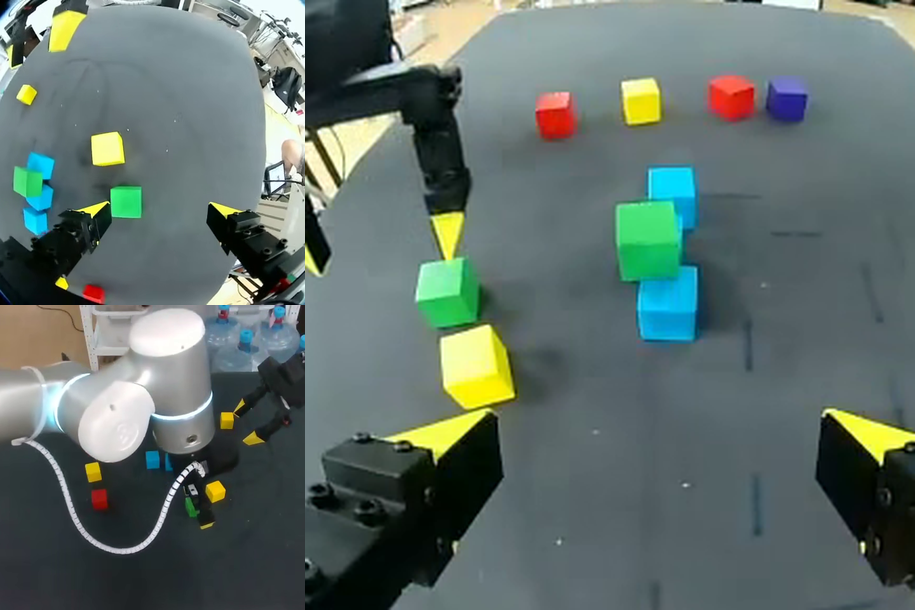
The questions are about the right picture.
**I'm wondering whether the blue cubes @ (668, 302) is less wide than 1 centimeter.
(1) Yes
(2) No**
2

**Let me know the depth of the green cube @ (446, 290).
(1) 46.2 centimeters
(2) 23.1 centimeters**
2

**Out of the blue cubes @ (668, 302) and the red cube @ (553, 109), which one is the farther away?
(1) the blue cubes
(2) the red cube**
2

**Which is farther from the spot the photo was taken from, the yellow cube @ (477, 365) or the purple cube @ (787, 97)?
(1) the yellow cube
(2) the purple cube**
2

